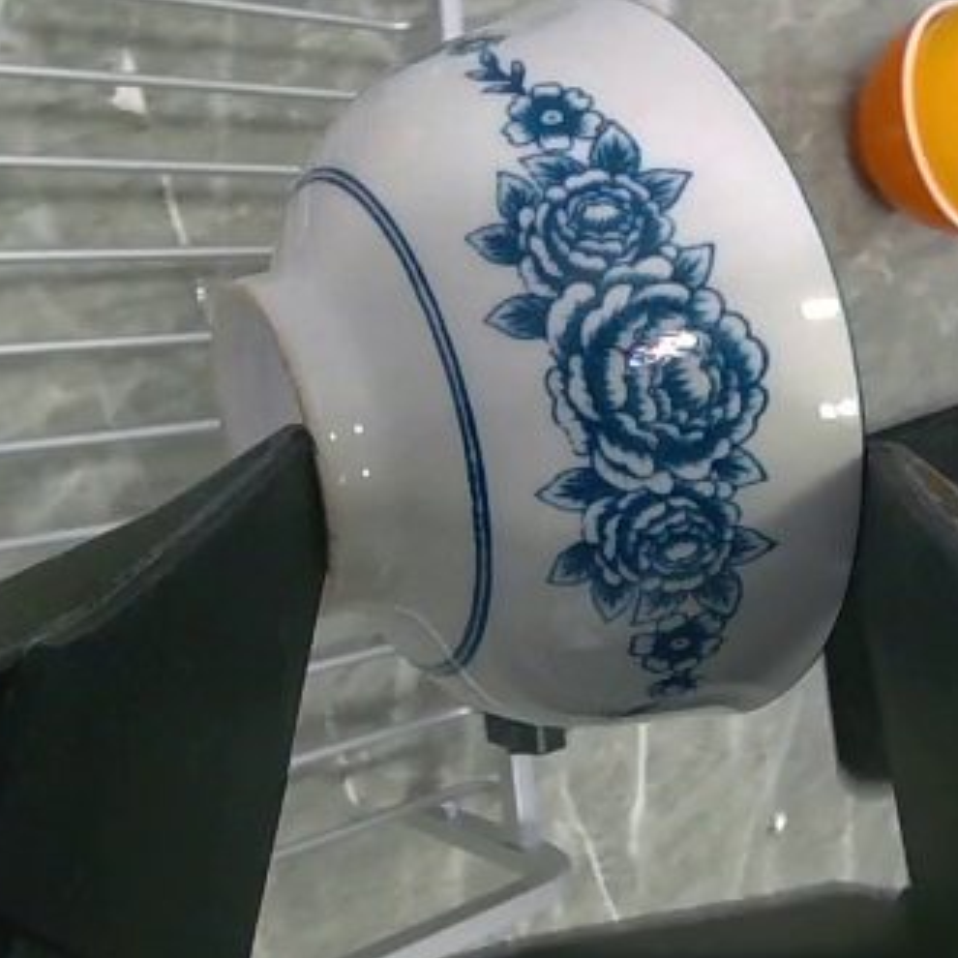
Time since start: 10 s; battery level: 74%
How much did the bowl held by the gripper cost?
Can't tell from the photo
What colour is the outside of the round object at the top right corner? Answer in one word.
Orange
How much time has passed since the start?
10 s
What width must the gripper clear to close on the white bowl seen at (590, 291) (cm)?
roughly 6.8 centimeters
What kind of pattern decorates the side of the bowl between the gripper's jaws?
Blue flowers and leaves
